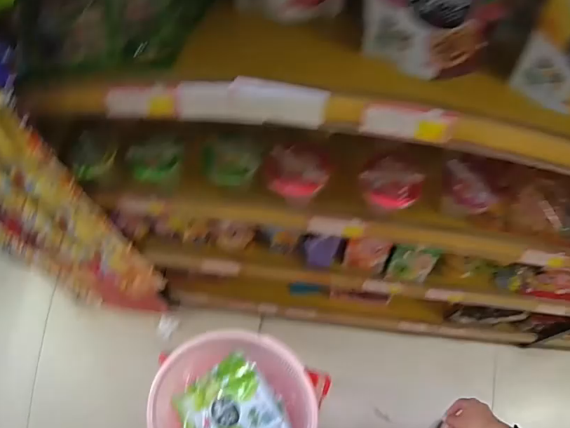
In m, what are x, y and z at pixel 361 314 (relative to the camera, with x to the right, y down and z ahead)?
(0.215, 0.282, 1.182)

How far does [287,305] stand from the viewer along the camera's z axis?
122.1cm

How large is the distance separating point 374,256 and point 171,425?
0.53 metres

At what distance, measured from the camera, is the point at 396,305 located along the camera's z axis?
3.739 feet

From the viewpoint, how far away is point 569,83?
37.0 cm

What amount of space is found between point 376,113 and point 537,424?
1.28 meters

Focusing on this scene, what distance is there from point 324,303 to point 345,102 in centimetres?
84.1

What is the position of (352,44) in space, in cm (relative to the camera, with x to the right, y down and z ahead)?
(6.9, -18.5, 43.9)

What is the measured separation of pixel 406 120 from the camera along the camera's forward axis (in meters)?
0.42

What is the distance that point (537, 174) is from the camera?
59.5cm

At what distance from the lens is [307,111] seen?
1.431 feet

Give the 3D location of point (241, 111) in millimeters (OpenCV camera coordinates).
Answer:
(-48, -111, 455)

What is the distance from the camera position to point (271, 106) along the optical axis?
441 millimetres

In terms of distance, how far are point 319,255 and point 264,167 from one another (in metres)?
0.33

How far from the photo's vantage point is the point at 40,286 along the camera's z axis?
1344 mm

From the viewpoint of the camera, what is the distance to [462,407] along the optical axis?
0.57m
